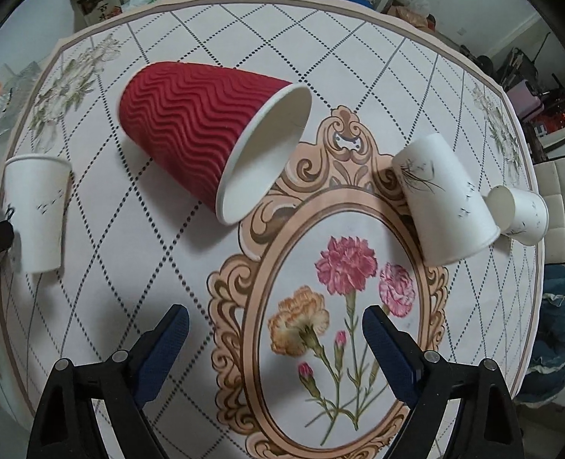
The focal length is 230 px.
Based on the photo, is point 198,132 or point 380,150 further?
point 380,150

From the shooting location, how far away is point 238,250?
0.530ft

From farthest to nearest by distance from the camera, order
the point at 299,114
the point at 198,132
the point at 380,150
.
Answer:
the point at 380,150 → the point at 299,114 → the point at 198,132

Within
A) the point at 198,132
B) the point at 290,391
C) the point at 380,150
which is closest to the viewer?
the point at 198,132

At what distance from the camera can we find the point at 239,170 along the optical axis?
159 mm

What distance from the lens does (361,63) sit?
19.8 cm

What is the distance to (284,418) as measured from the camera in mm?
150

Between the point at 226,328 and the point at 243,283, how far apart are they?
0.118ft

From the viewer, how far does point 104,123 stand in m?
0.156

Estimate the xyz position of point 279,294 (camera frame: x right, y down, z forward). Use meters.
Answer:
(-0.002, 0.046, 0.161)

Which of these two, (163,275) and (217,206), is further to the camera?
(163,275)

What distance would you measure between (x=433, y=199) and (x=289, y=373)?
16.8cm

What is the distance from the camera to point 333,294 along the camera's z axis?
16.7cm

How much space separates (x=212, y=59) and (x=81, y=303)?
0.838 ft

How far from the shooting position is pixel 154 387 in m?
0.062

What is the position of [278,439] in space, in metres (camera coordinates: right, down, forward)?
(-0.002, 0.187, 0.146)

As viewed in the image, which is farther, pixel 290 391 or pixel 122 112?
pixel 290 391

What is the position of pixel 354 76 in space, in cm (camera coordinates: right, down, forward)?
(7.4, -15.7, 19.4)

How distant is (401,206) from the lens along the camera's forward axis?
0.604 ft

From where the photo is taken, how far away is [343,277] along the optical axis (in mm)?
169

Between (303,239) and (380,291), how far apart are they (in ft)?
0.251

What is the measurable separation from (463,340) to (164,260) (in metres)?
0.311

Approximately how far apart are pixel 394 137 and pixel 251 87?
159 mm
